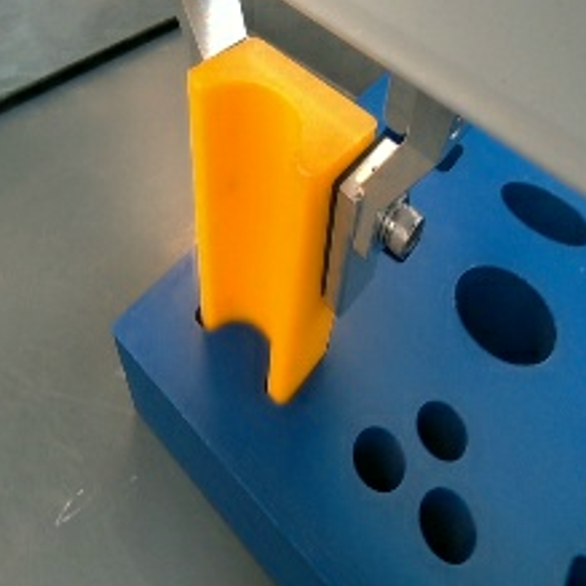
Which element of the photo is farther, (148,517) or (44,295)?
(44,295)

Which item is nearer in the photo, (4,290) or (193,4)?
(193,4)

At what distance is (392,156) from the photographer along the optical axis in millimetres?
108

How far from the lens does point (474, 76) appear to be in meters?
0.070

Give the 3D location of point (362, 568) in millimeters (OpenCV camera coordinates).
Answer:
(21, 64, 128)

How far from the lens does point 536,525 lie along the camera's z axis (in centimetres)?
14.0

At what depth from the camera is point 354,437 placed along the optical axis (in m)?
0.151

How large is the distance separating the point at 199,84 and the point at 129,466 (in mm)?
137

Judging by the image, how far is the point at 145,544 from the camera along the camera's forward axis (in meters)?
0.173

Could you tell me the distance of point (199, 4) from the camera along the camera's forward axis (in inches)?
4.81

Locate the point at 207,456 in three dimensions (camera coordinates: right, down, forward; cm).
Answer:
(-3.2, 4.5, 15.2)

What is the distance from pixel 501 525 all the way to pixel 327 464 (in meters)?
0.058

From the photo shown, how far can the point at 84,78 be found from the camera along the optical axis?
0.360 metres

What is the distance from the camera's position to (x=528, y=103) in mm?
66

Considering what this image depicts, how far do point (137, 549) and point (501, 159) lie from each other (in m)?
0.246

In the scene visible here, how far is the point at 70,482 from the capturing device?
183mm

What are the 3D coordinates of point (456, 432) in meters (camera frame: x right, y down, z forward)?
(0.062, 0.040, 0.161)

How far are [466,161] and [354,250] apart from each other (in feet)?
0.515

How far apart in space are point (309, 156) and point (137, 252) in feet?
0.598

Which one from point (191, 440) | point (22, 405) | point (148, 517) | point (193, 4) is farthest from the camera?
point (22, 405)

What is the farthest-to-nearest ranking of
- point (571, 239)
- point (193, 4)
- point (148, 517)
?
point (571, 239), point (148, 517), point (193, 4)

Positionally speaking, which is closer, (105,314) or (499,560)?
(499,560)

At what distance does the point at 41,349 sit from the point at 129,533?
9.7 centimetres
